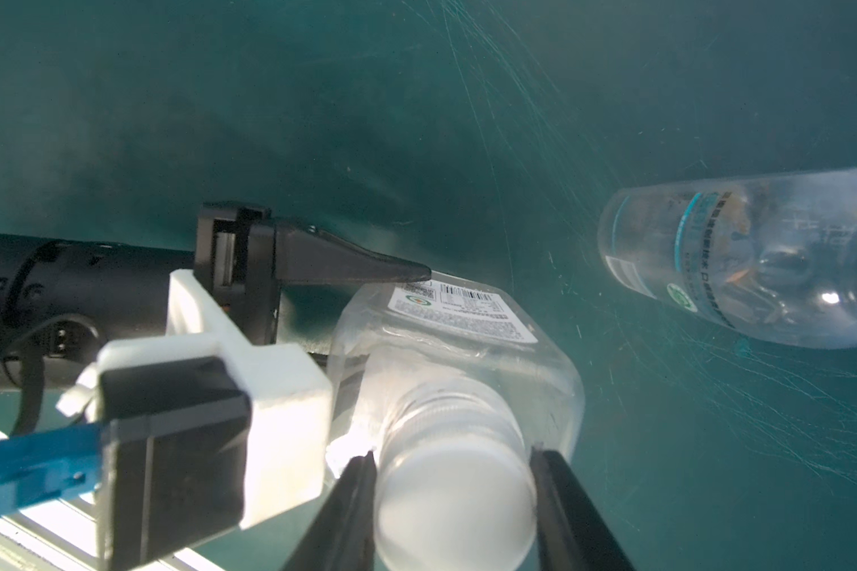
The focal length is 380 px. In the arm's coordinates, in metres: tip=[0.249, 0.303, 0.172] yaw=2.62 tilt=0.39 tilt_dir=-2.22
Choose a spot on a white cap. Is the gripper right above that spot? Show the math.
White cap: at (455, 531)
Spot straight below the gripper: (443, 478)
Error right in the picture ≈ 0.002 m
Error up in the picture ≈ -0.003 m
Picture right, in the arm's axes = (cos(yaw), sin(yaw)) = (cos(2.62), sin(2.62)) = (-0.867, 0.498)
Picture up, in the arm's axes = (-sin(yaw), cos(yaw)) = (-0.498, -0.867)
Move = error right · picture right + error up · picture up = 0.002 · (-0.867, 0.498) + (-0.003) · (-0.498, -0.867) = (0.000, 0.004) m
New position = tip + move = (0.249, 0.303) + (0.000, 0.004) = (0.249, 0.307) m
Length of the move = √(0.000² + 0.004²) = 0.004 m
Lined up (within 0.02 m)? 0.004 < 0.02, so yes
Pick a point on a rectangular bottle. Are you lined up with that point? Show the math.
Rectangular bottle: at (461, 324)
Spot straight below the gripper: (443, 478)
Error right in the picture ≈ 0.010 m
Error up in the picture ≈ 0.024 m
Picture right, in the arm's axes = (cos(yaw), sin(yaw)) = (cos(2.62), sin(2.62)) = (-0.867, 0.498)
Picture up, in the arm's axes = (-sin(yaw), cos(yaw)) = (-0.498, -0.867)
Move = error right · picture right + error up · picture up = 0.010 · (-0.867, 0.498) + 0.024 · (-0.498, -0.867) = (-0.021, -0.016) m
New position = tip + move = (0.249, 0.303) + (-0.021, -0.016) = (0.228, 0.287) m
Length of the move = √((-0.021)² + (-0.016)²) = 0.026 m
Lined up (within 0.02 m)? 0.026 ≥ 0.02, so no
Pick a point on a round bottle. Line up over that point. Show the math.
Round bottle: at (750, 272)
Spot straight below the gripper: (443, 478)
Error right in the picture ≈ 0.120 m
Error up in the picture ≈ 0.044 m
Picture right, in the arm's axes = (cos(yaw), sin(yaw)) = (cos(2.62), sin(2.62)) = (-0.867, 0.498)
Picture up, in the arm's axes = (-sin(yaw), cos(yaw)) = (-0.498, -0.867)
Move = error right · picture right + error up · picture up = 0.120 · (-0.867, 0.498) + 0.044 · (-0.498, -0.867) = (-0.126, 0.022) m
New position = tip + move = (0.249, 0.303) + (-0.126, 0.022) = (0.123, 0.325) m
Length of the move = √((-0.126)² + 0.022²) = 0.128 m
Lined up before the move (within 0.02 m)? 0.128 ≥ 0.02, so no
